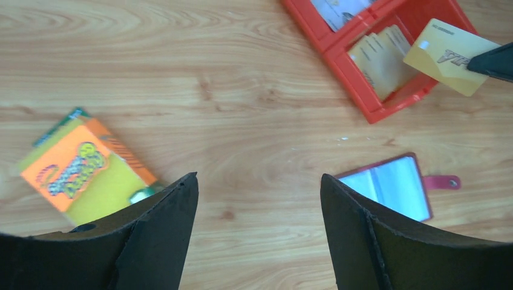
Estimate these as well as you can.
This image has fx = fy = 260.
**Question:** Tell me the along-axis distance from the gripper's tips to the tan credit card at [446, 45].
**Answer:** about 18.9 centimeters

**Question:** how far are the fingertips from the green-and-orange small box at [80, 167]?
**Answer:** about 20.1 centimeters

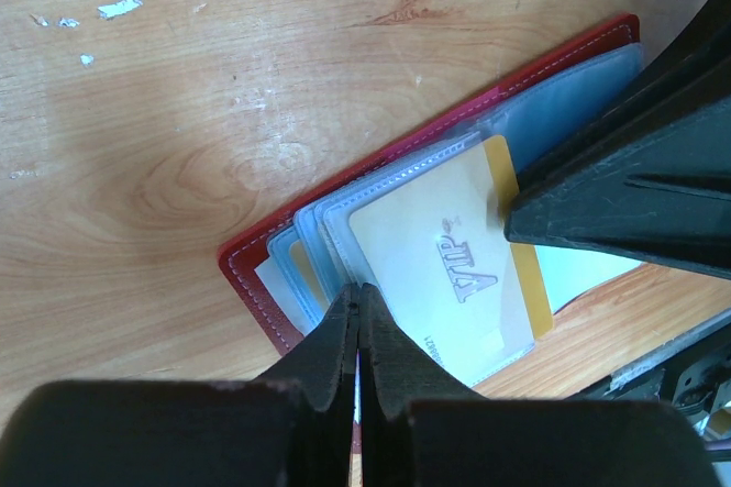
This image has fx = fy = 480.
**Question:** Tell me the along-axis distance from the gripper's tips to the cream credit card at [461, 285].
**Answer:** about 0.7 centimeters

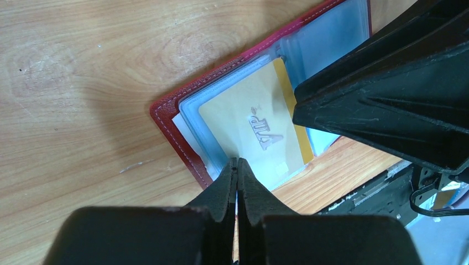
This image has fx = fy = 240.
**Question:** Tell me the along-axis distance from the gripper's tips to the tan credit card.
**Answer:** about 1.7 centimeters

